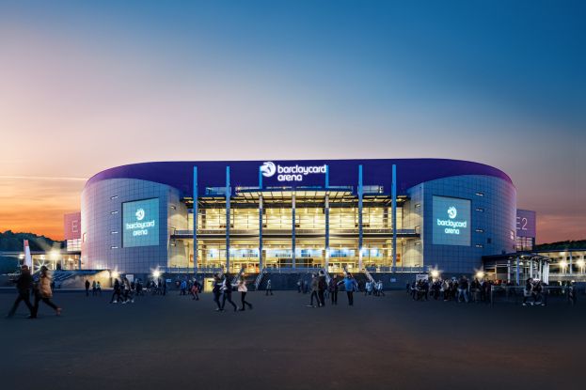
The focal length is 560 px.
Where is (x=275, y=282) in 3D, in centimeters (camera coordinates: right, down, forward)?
(-197, 964, 6159)

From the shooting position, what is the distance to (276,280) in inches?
2425

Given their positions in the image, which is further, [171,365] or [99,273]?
[99,273]

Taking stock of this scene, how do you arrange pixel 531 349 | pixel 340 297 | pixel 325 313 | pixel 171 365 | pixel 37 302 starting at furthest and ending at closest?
pixel 340 297, pixel 325 313, pixel 37 302, pixel 531 349, pixel 171 365

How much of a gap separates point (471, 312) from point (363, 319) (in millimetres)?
5800

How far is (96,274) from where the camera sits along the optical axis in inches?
2889

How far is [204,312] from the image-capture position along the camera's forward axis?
23219 millimetres

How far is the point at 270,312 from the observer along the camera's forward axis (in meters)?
23.3

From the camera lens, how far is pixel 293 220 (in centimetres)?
7700

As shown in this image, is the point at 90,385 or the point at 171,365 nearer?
the point at 90,385

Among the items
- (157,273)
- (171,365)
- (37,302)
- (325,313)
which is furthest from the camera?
(157,273)

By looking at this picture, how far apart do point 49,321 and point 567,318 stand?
716 inches

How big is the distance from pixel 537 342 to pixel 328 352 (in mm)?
5214

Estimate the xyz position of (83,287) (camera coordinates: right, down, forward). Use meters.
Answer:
(-26.04, 11.45, 69.38)

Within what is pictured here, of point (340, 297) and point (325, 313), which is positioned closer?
point (325, 313)

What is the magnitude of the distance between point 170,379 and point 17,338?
6.99 meters

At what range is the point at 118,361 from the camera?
1011 centimetres

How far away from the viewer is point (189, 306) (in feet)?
90.8

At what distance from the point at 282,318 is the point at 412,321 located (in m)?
4.62

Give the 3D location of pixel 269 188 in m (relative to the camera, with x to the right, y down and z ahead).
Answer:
(-3.27, -0.92, 77.81)

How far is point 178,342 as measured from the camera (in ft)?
42.1

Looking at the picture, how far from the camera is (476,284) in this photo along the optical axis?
32.7m

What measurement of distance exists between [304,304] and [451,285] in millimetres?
11269
